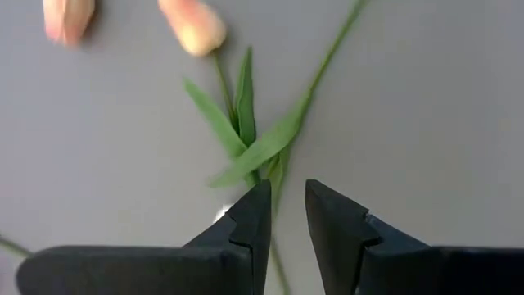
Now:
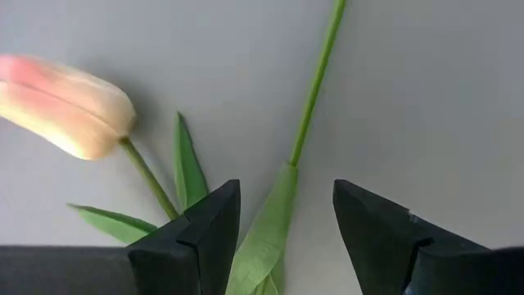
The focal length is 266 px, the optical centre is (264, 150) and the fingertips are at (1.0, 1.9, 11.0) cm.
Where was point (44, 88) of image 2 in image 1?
[192, 4]
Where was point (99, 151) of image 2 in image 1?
[204, 50]
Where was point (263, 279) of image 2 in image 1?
[276, 152]
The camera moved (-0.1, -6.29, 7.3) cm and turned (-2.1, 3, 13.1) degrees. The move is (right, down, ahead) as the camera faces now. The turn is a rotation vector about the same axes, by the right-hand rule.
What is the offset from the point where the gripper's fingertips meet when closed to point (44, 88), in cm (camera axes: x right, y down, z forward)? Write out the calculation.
Same point in image 1: (192, 4)
Lens distortion: small
Without the rotation = (192, 4) rotated by (2.1, -3, -13.1) degrees = (141, 11)
Disparity in x = 141 − 44 = 97 px
Pixels from centre = 141 − 264 = -123 px
Depth = (focal length × move right − pixels from centre × move ahead) / disparity = (266 × (-0.1) − (-123) × 7.3) / 97 = (-26.6 − (-897.9)) / 97 = 871.3 / 97 = 9.0 cm
Right of the camera = (x − centre x) × depth / focal length = (44 − 264) × 9.0 / 266 = -7.4 cm
Down from the camera = (y − centre y) × depth / focal length = (88 − 150) × 9.0 / 266 = -2.1 cm
Offset = (right, down, depth) − fingertips = (-7.4, -2.1, 9.0) − (1.0, 1.9, 11.0) = (-8.4, -4.0, -2.0) cm
Would closing now pinch that exact spot? no
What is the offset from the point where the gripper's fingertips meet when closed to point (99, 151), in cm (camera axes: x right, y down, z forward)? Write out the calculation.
Same point in image 1: (204, 50)
Lens distortion: small
Without the rotation = (204, 50) rotated by (2.1, -3, -13.1) degrees = (165, 56)
Disparity in y = 56 − 151 = -95 px
Pixels from centre = 56 − 150 = -94 px
Depth = (focal length × move down − pixels from centre × move ahead) / disparity = (266 × (-6.29) − (-94) × 7.3) / (-95) = (-1673.14 − (-686.2)) / (-95) = -986.94 / (-95) = 10.4 cm
Right of the camera = (x − centre x) × depth / focal length = (99 − 264) × 10.4 / 266 = -6.5 cm
Down from the camera = (y − centre y) × depth / focal length = (151 − 150) × 10.4 / 266 = 0.0 cm
Offset = (right, down, depth) − fingertips = (-6.5, 0.0, 10.4) − (1.0, 1.9, 11.0) = (-7.5, -1.9, -0.6) cm
Would closing now pinch that exact spot? no
